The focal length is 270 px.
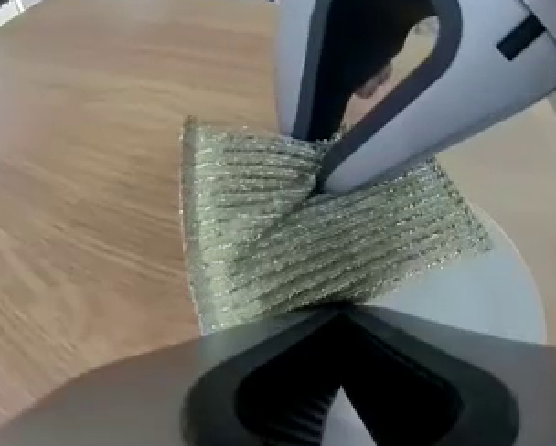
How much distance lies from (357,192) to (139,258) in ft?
0.35

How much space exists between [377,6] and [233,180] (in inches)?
3.84

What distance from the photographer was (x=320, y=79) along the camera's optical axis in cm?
11.1

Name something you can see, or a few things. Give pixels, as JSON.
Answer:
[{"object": "pale plate", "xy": [494, 289]}]

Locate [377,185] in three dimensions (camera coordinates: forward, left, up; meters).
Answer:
(0.109, -0.041, 0.015)

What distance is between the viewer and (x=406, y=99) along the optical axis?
8.9 cm

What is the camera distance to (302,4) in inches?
3.89

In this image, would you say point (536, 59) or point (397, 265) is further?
point (397, 265)

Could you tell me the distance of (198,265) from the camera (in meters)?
0.10

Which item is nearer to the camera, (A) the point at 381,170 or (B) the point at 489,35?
(B) the point at 489,35

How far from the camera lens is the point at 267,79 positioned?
0.655 feet

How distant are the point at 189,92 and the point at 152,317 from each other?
15.4 centimetres

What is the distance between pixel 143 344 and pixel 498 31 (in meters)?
0.18

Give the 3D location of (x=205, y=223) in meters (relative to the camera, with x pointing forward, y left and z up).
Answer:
(0.100, 0.026, -0.001)

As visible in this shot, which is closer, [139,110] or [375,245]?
[375,245]

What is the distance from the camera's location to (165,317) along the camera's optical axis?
0.393 feet

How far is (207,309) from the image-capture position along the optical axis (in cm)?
9.7

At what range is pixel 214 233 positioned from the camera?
10.0 centimetres
